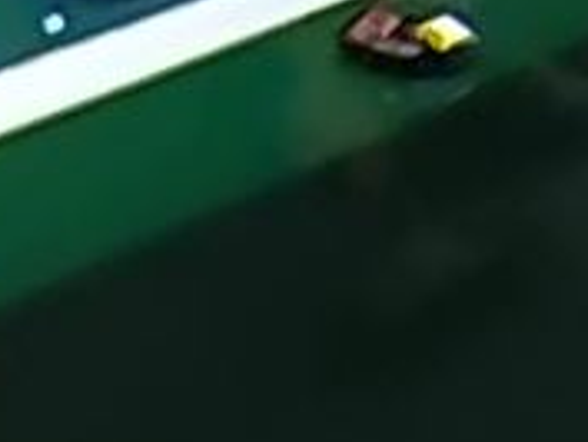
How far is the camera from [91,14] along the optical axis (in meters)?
0.821

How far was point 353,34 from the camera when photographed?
0.817m

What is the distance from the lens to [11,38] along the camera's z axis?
2.680 feet

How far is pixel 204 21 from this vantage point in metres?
0.841

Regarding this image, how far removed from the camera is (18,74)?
79.2cm

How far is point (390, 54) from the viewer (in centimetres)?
79.9
